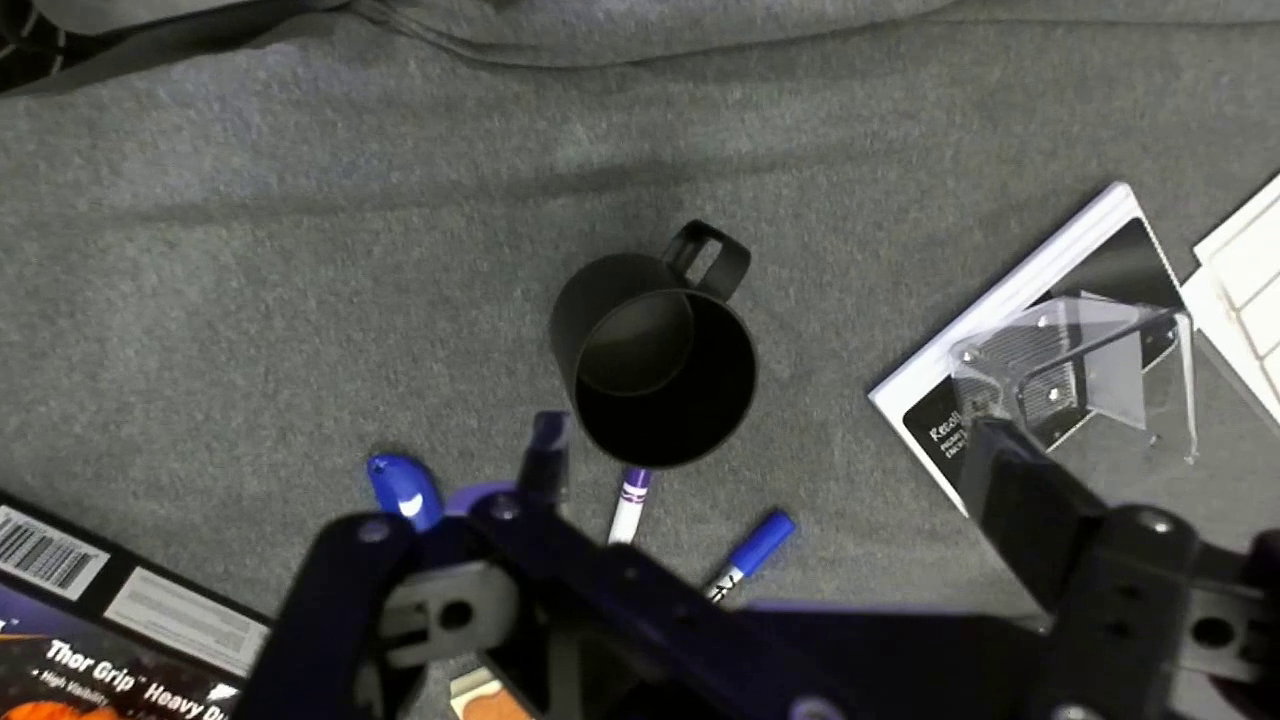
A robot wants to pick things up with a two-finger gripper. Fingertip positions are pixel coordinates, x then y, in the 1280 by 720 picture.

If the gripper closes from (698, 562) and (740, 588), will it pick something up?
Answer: Yes

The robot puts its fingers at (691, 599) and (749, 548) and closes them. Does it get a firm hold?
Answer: No

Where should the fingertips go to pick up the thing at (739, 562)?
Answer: [[725, 596], [779, 492]]

